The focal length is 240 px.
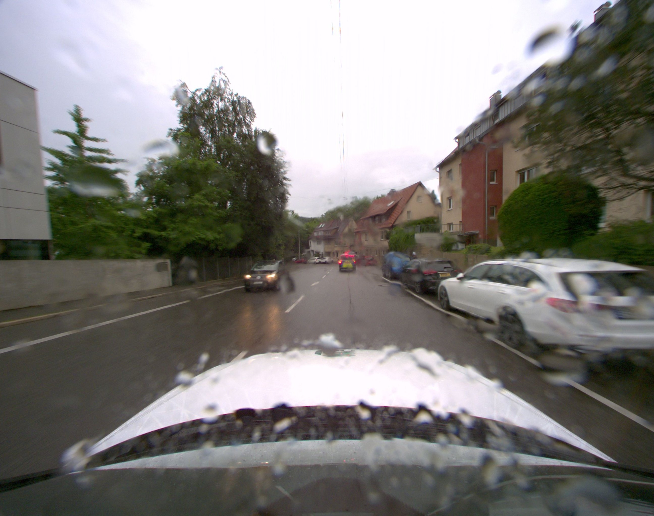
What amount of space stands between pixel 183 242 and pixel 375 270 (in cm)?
1777

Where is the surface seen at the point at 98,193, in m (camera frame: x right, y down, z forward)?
(-11.53, -3.09, 12.09)

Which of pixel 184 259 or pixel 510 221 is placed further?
pixel 184 259

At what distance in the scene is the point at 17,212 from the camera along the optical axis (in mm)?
8466

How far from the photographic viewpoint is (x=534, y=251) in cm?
819

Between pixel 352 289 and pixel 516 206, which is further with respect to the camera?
pixel 352 289

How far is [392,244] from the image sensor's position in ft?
101

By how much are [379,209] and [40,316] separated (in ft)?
140

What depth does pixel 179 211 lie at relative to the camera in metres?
15.6

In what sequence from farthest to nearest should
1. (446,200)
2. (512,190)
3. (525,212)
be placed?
1. (446,200)
2. (512,190)
3. (525,212)

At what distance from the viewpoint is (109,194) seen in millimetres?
12220

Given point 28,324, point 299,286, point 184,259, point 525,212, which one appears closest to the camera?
point 28,324

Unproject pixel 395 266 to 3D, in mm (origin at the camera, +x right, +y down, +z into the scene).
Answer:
(4259, 650, 16236)

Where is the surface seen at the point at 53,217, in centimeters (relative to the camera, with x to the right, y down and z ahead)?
(-1126, -157, 992)

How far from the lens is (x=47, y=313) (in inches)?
261

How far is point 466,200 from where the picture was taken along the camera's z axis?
20529 mm

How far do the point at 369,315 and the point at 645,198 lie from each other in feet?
43.5

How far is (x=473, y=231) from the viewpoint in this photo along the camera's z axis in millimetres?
19674

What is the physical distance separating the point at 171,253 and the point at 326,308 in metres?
12.2

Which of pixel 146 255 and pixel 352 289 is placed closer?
pixel 352 289

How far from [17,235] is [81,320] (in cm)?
551

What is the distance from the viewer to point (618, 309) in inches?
123

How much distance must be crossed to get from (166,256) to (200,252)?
1.88 metres
